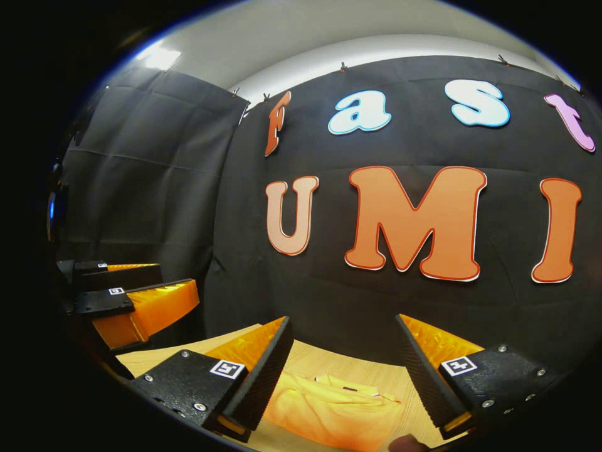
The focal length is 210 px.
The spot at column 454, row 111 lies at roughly 35.2 cm from the camera.
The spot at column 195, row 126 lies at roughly 73.3 cm from the camera.
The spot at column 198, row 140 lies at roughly 76.1 cm from the camera.
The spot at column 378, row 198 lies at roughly 49.0 cm from the camera.
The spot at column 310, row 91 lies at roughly 70.1 cm from the camera.
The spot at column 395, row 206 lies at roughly 45.9 cm from the camera.
